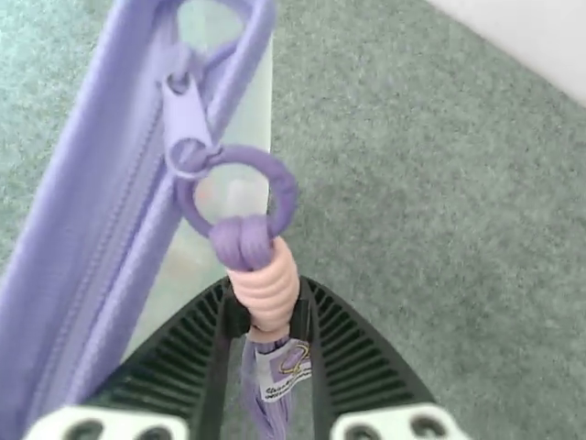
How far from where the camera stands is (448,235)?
30.7 cm

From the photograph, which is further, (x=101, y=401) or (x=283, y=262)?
(x=283, y=262)

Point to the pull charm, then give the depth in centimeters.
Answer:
(265,280), 10.8 centimeters

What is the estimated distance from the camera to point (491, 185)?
0.321 metres

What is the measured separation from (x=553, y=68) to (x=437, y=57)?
0.294ft

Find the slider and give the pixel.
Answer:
[182, 105]

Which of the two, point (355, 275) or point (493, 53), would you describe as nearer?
point (355, 275)

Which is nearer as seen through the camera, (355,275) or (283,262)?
(283,262)

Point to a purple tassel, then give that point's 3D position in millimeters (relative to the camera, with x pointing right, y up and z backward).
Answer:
(267, 407), at (-12, -64, -143)

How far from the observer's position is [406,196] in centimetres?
31.3

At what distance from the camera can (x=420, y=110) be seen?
0.336 m

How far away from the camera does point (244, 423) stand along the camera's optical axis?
25.9cm

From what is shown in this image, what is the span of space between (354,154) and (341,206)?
0.147ft

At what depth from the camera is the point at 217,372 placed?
9.7 cm

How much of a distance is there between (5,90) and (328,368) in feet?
1.131

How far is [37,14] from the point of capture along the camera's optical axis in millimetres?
334

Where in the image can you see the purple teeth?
(108, 236)

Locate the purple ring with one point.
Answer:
(240,189)

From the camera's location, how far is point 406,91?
1.115ft

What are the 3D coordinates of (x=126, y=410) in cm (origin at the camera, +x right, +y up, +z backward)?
(-3.3, -3.5, -7.7)

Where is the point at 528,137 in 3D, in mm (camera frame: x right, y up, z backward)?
(184, 68, -336)

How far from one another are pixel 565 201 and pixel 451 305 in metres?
0.128
